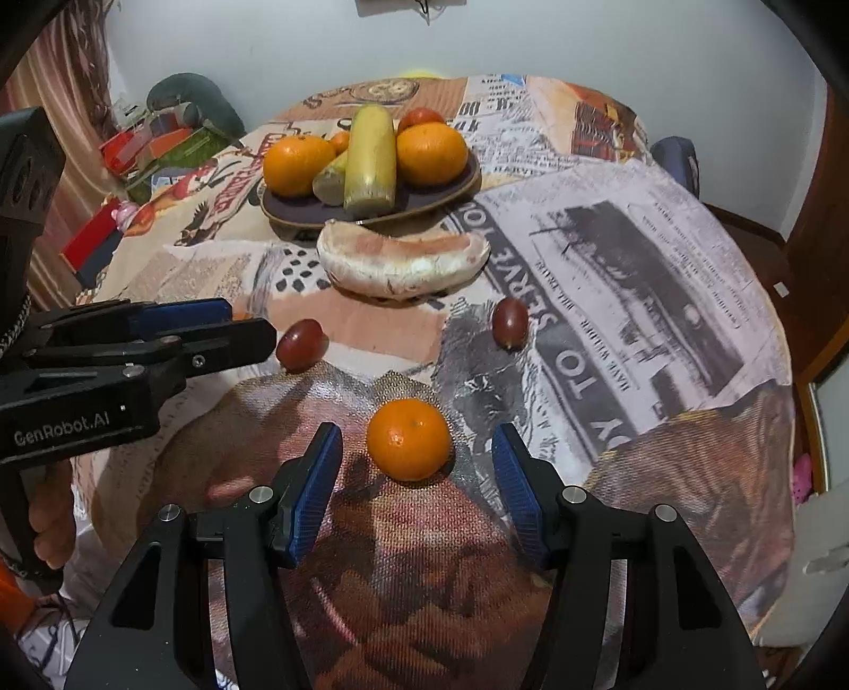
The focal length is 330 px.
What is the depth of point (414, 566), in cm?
10.7
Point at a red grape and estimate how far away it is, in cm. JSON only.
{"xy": [301, 344], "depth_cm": 15.8}
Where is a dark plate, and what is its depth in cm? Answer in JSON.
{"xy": [462, 186], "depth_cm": 22.5}
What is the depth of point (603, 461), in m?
0.12
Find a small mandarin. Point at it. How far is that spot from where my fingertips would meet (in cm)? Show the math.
Where the fingertips would meet: pixel (417, 442), depth ≈ 12.9 cm
Small mandarin: pixel (409, 438), depth ≈ 12.2 cm
Forward = object depth − fingertip depth = 12.2 − 12.9 = -0.7 cm
Right of the fingertips ≈ -0.3 cm
Down from the fingertips ≈ -0.4 cm
Total distance = √(forward² + right² + down²) = √((-0.7)² + (-0.3)² + (-0.4)²) = 0.9 cm
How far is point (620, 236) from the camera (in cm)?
19.5
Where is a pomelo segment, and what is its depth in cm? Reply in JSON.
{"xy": [404, 263], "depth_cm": 17.7}
